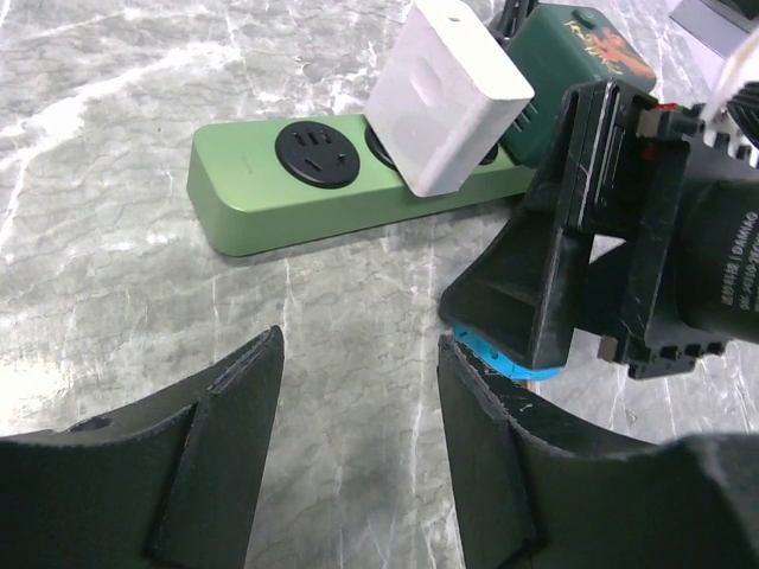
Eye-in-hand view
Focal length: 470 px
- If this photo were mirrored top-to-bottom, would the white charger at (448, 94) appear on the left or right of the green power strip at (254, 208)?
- right
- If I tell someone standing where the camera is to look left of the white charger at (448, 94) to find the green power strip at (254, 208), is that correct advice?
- yes
